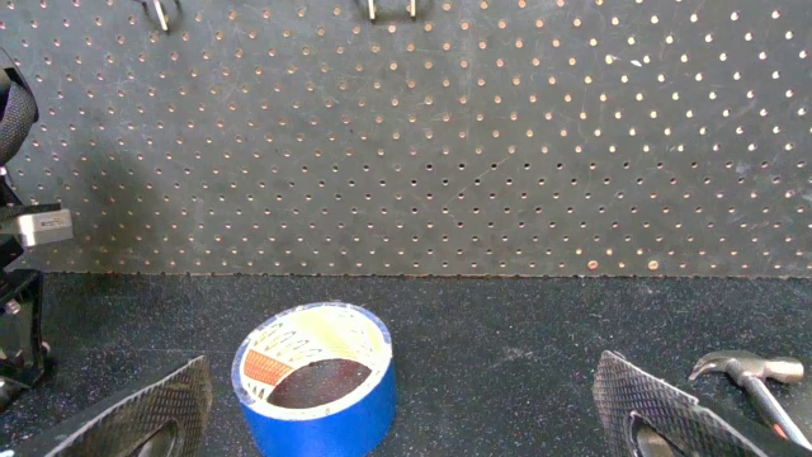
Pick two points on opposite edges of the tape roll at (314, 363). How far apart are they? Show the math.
Physical size ≈ 8.8 cm
Edges: (232, 380), (393, 378)
Apparent size = √((393 - 232)² + (380 - 378)²) = 161 px
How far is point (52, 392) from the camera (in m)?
0.284
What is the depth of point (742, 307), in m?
0.322
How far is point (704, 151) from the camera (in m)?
0.308
